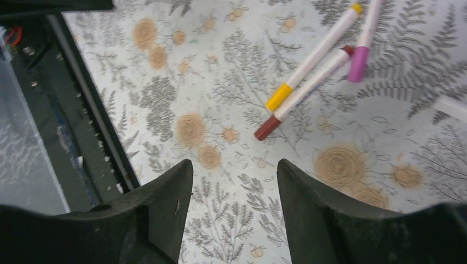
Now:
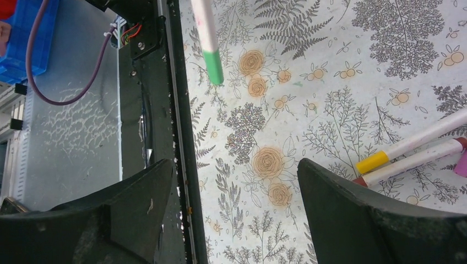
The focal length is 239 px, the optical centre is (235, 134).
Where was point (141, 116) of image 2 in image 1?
[60, 127]
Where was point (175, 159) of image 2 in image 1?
[108, 158]
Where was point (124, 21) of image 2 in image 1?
[3, 29]
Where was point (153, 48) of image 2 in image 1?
[44, 49]
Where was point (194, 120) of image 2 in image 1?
[111, 112]
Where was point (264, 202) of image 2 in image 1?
[198, 170]
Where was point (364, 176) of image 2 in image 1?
[275, 112]
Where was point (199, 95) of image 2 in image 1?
[107, 85]
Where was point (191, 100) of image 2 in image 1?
[101, 93]
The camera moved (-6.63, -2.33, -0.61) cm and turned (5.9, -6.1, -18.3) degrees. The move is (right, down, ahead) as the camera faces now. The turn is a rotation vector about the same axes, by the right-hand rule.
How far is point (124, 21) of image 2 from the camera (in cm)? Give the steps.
Same point in image 1: (3, 29)
Lens distortion: small
Without the rotation = (3, 29) rotated by (-5.9, 6.1, 18.3) degrees = (91, 9)
Parallax in x = 91 − 124 = -33 px
Pixels from centre = 91 − 235 = -144 px
Depth = (focal length × move right − pixels from centre × move ahead) ÷ parallax = (239 × (-6.63) − (-144) × (-0.61)) ÷ (-33) = (-1584.57 − 87.84) ÷ (-33) = -1672.41 ÷ (-33) = 50.7 cm
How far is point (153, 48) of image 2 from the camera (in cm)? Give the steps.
Same point in image 1: (44, 49)
Lens distortion: small
Without the rotation = (44, 49) rotated by (-5.9, 6.1, 18.3) degrees = (116, 35)
Parallax in x = 116 − 153 = -37 px
Pixels from centre = 116 − 235 = -119 px
Depth = (focal length × move right − pixels from centre × move ahead) ÷ parallax = (239 × (-6.63) − (-119) × (-0.61)) ÷ (-37) = (-1584.57 − 72.59) ÷ (-37) = -1657.16 ÷ (-37) = 44.8 cm
